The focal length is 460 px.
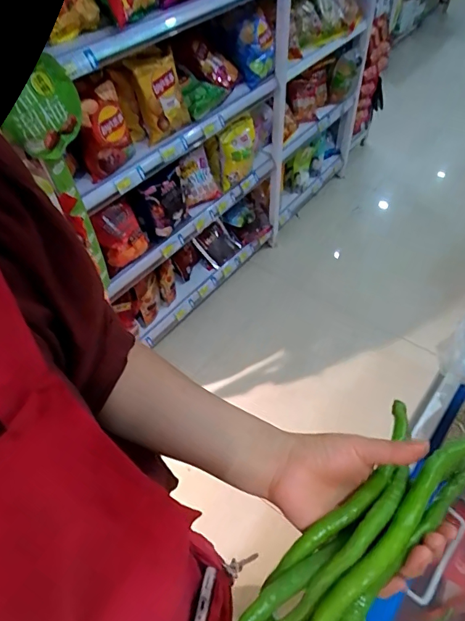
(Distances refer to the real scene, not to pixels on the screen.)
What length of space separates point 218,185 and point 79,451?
147.8cm

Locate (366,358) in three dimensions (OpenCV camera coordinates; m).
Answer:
(0.493, 0.178, 1.672)

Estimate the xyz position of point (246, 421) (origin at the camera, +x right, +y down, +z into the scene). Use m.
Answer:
(0.012, 0.094, 0.385)

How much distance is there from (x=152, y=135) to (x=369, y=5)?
1.286 metres

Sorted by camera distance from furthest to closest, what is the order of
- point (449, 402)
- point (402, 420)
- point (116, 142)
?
point (116, 142)
point (449, 402)
point (402, 420)

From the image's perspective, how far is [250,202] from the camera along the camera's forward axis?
1.991 m

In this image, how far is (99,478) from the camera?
0.222 meters

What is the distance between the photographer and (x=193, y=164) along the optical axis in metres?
1.468

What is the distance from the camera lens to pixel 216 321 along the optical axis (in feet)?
7.190

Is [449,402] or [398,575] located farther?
[449,402]

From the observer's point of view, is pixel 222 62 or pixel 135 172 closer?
pixel 135 172

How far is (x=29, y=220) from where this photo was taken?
0.730 ft

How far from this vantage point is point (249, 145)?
5.078ft

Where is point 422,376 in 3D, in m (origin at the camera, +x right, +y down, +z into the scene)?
(0.645, 0.225, 1.542)

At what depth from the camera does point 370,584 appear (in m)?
0.301

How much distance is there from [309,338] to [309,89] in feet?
3.540

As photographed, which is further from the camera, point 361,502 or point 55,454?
point 361,502

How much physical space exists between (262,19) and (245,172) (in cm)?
46.0

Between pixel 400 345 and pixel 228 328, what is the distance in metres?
0.811

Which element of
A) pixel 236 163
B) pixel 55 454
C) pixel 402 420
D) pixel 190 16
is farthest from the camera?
pixel 236 163

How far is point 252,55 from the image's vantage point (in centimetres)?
144.1

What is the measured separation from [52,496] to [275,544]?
546 millimetres

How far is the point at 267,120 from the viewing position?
1.698 meters
